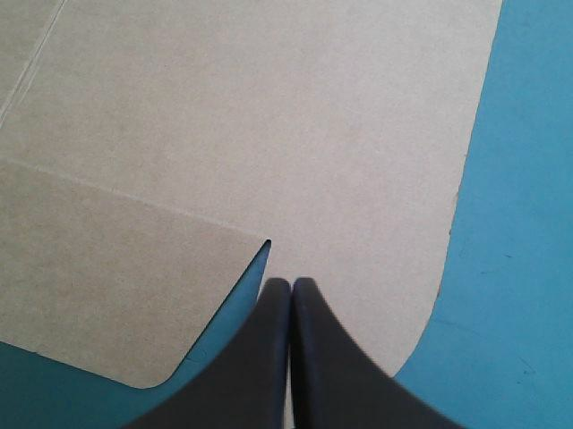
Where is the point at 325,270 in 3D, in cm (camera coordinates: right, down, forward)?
(2.3, 4.5, 25.7)

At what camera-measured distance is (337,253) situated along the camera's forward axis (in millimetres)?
260

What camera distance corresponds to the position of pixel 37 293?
0.249 metres

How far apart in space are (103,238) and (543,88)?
0.290 m

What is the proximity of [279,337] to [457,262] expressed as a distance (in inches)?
7.91

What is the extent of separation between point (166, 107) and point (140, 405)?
0.172 metres

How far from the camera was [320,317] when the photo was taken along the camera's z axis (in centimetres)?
9.5

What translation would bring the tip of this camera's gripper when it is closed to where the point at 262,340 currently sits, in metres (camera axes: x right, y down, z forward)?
(-0.006, -0.004, -0.036)

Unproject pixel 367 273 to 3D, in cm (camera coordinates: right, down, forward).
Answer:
(4.8, 4.7, 25.7)

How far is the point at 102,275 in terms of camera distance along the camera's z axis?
0.252m

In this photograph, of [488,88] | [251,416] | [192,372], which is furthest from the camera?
[488,88]

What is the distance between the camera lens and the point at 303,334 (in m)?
0.090

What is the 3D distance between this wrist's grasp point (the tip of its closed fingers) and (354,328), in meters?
0.140

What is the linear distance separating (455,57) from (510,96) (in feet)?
0.142

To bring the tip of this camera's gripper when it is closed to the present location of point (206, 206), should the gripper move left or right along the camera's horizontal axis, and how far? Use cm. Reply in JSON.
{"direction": "left", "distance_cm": 4.9}

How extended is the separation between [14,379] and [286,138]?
201 millimetres

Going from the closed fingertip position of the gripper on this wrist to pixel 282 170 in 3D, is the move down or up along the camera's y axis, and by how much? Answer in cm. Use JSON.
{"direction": "up", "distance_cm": 4.7}

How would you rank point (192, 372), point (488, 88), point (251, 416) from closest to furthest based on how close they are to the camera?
point (251, 416) → point (192, 372) → point (488, 88)

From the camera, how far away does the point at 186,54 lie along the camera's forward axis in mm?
288

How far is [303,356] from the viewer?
0.084 m

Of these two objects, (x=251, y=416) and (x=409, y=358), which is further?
(x=409, y=358)

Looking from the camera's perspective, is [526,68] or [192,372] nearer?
[192,372]

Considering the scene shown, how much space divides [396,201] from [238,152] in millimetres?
101

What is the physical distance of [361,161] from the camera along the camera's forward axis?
0.898 feet

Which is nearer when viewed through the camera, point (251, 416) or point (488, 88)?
point (251, 416)

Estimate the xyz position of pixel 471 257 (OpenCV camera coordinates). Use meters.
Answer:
(0.109, 0.038, 0.262)

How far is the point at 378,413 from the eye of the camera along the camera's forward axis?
0.207ft
